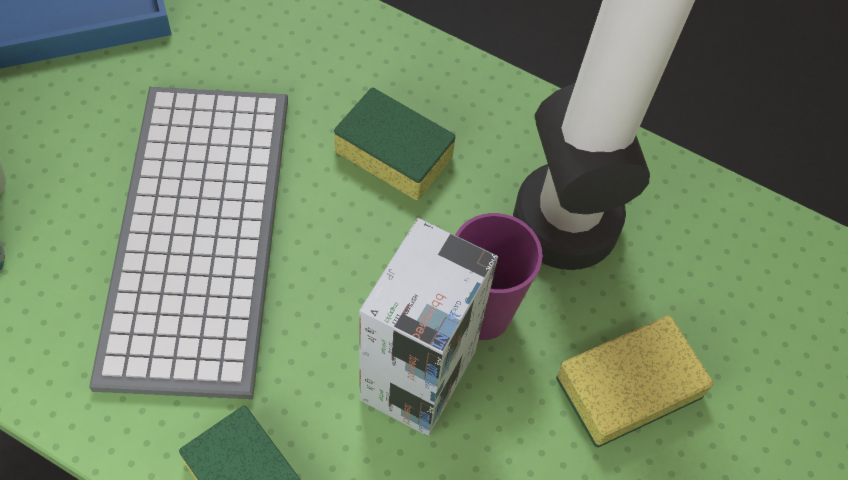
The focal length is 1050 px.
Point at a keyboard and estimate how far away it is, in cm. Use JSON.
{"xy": [194, 247], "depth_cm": 90.0}
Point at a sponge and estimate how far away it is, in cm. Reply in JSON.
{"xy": [394, 143], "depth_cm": 94.1}
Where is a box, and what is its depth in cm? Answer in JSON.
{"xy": [423, 324], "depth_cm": 70.5}
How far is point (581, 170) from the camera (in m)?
0.798
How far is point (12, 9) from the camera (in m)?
1.035
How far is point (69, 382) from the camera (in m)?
0.853
